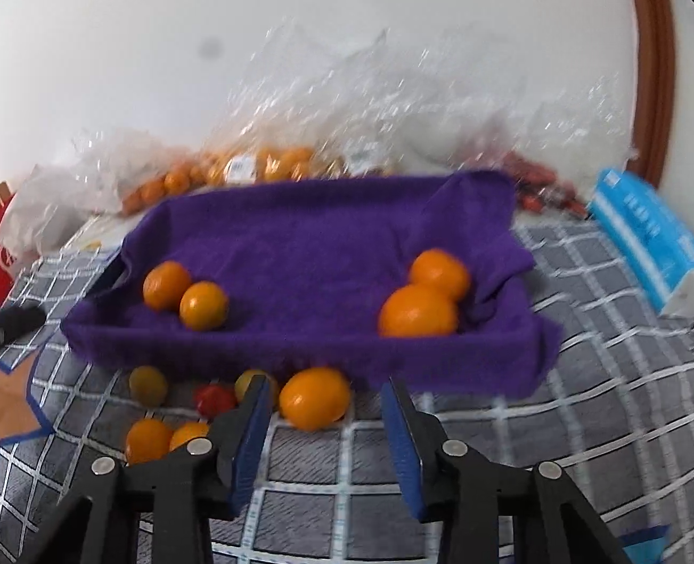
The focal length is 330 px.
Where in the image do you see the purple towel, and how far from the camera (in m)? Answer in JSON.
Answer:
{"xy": [310, 236], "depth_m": 0.299}

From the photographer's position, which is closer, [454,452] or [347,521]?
[454,452]

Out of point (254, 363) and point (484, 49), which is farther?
point (484, 49)

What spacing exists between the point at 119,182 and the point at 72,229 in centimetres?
25.9

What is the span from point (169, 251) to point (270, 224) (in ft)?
0.365

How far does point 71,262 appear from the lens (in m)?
0.324

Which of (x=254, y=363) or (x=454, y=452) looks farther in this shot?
(x=254, y=363)

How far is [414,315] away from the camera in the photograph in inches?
6.70

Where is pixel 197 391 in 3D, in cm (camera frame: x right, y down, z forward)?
(-9.4, 6.8, 18.3)

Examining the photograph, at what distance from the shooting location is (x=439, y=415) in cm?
16.2

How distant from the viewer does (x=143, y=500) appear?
5.4cm

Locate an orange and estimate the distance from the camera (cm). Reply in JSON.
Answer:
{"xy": [316, 399], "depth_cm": 15.3}

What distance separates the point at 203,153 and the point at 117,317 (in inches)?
12.35

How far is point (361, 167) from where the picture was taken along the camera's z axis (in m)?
0.362

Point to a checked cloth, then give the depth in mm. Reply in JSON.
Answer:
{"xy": [587, 418], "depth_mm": 139}

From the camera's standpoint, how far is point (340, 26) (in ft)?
1.176

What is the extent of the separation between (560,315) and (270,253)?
0.241 m

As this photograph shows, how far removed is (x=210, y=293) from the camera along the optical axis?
0.681 ft

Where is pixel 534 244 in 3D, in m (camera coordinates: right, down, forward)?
(0.174, -0.036, 0.269)

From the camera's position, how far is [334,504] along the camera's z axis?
0.128 meters
